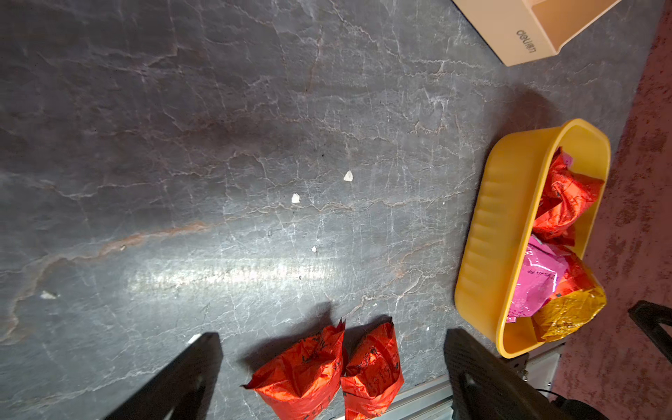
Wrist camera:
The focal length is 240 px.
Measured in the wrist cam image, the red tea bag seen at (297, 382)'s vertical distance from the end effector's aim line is 99 mm down.
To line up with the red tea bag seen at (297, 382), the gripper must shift left.
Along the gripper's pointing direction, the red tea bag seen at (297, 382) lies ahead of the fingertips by 39 mm.
